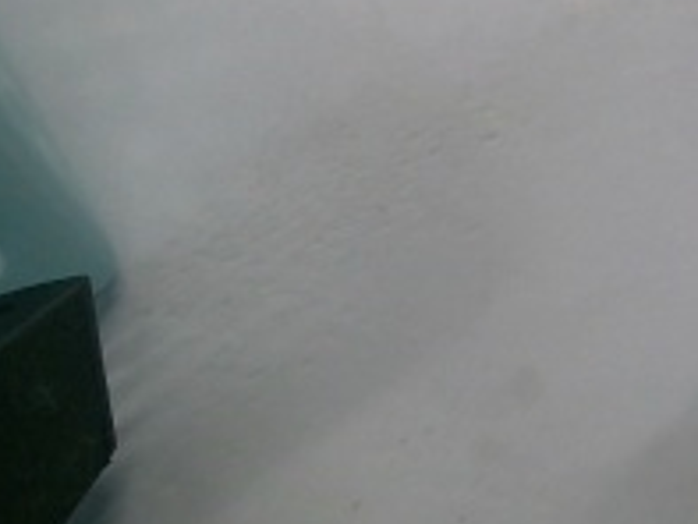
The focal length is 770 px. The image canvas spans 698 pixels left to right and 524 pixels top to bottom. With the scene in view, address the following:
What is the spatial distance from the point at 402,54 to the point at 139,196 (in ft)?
0.159

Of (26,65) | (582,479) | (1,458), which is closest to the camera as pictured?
(1,458)

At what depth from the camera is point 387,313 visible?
108 mm

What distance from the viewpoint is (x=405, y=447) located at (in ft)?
0.322

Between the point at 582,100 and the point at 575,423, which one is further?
the point at 582,100

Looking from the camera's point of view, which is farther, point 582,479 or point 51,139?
point 51,139

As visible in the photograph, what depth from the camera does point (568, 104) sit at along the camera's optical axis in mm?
121

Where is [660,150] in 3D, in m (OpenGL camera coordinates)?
(0.048, 0.017, -0.114)

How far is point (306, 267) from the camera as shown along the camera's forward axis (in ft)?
0.374

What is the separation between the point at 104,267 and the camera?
0.117 meters

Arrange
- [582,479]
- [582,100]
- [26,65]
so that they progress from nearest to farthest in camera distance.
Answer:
[582,479] → [582,100] → [26,65]

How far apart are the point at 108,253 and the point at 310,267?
3.0cm

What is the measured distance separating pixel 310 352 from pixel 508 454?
0.031 meters

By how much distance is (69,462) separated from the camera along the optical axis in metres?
0.077

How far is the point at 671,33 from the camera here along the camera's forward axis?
4.94 inches

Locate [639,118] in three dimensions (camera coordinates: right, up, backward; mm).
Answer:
(45, 22, -118)

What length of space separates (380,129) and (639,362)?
0.179ft

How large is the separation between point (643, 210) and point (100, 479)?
0.084m

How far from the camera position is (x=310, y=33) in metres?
0.137

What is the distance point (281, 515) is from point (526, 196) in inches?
2.26

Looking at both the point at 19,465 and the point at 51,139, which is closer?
the point at 19,465

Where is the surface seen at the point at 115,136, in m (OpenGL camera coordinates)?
(-0.038, 0.020, -0.132)

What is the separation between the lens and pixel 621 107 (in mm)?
119
